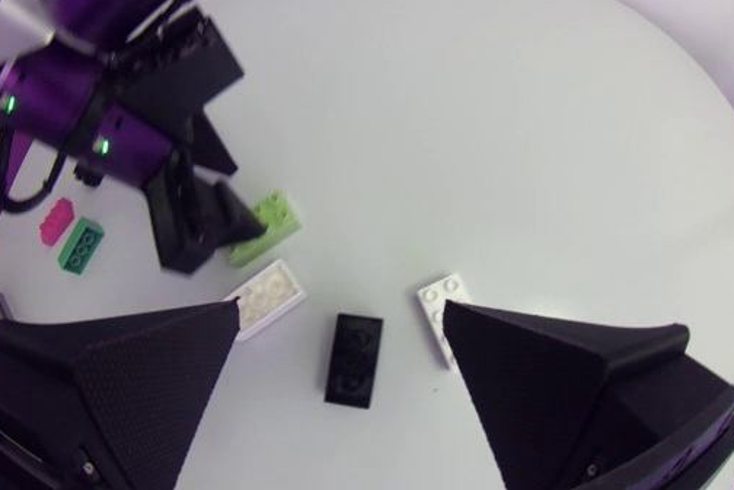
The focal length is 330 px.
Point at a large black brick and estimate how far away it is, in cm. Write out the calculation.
Pixel: (357, 360)
Edge pixels: (331, 357), (376, 364)
Apparent size = sqrt((376 - 331)**2 + (364 - 357)**2) = 46 px
Real size ~ 3.0 cm
Distance from the camera = focal length * real size / apparent size = 330 * 3.0 / 46 = 21.5 cm
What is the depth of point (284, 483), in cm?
19.9
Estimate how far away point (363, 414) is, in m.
0.21
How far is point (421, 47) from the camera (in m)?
0.32
